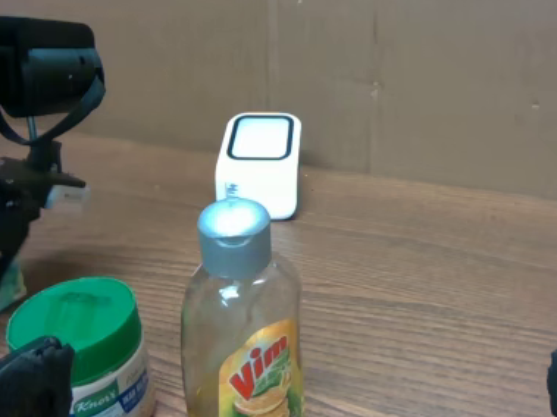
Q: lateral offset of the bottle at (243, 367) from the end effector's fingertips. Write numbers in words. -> left four centimetres
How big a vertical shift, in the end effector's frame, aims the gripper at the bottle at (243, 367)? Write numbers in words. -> down nine centimetres
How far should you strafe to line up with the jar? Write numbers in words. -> left thirteen centimetres
